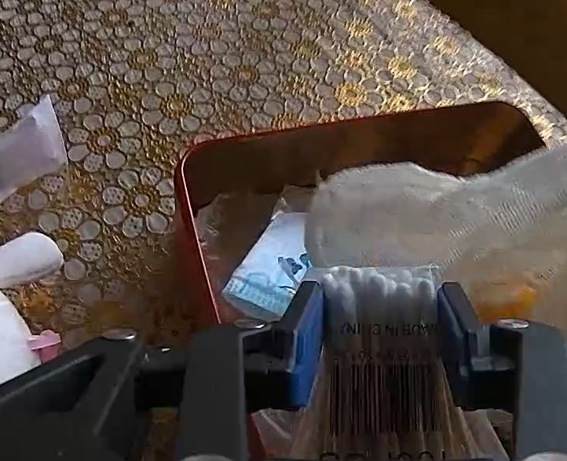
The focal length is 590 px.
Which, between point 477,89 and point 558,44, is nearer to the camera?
point 477,89

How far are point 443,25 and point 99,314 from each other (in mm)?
301

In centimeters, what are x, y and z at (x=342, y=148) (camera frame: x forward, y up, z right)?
(26.4, 3.7, 2.6)

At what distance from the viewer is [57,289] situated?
25.7cm

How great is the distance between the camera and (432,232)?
0.162 metres

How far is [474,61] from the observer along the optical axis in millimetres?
374

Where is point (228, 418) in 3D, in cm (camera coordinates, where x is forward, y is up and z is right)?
(7.3, -2.4, -0.8)

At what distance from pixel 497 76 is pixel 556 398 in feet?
1.120

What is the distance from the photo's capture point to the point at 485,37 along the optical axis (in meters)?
0.600

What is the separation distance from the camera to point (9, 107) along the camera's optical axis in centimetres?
30.4

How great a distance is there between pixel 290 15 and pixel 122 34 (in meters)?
0.113

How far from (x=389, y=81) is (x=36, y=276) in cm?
23.8

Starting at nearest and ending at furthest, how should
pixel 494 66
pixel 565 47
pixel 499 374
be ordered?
pixel 499 374 < pixel 494 66 < pixel 565 47

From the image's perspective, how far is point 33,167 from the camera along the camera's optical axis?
0.274m

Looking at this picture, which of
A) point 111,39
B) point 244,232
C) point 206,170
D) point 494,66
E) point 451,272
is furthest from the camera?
point 494,66

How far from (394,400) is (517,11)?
0.564 metres

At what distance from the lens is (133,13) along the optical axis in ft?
1.166

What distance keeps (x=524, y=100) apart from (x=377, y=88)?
10.4 cm

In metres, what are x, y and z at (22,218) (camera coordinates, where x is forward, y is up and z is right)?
(0.272, 0.002, -0.130)

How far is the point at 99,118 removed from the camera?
30.9 cm

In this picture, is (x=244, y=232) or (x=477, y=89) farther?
(x=477, y=89)

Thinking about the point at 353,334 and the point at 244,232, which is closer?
the point at 353,334

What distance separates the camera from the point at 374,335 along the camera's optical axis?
130mm
